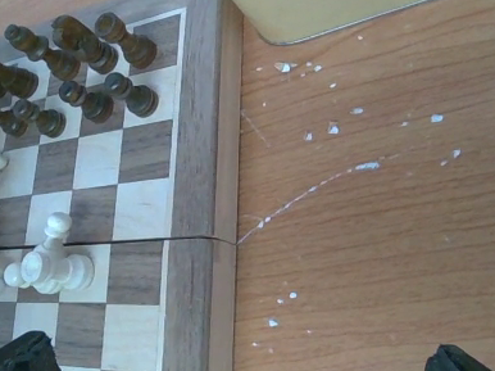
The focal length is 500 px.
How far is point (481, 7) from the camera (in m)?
0.21
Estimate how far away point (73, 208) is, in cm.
26.0
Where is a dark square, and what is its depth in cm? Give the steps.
Pixel: (134, 276)
Edges: (133, 304), (136, 243)
Apparent span = sqrt((136 - 133)**2 + (304 - 243)**2) = 61 px
Actual span ~ 2.8 cm
Distance = focal length * actual span / apparent span = 500 * 2.8 / 61 = 23.0 cm
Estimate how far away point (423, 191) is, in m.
0.21
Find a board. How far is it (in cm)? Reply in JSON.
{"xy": [142, 340], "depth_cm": 22.1}
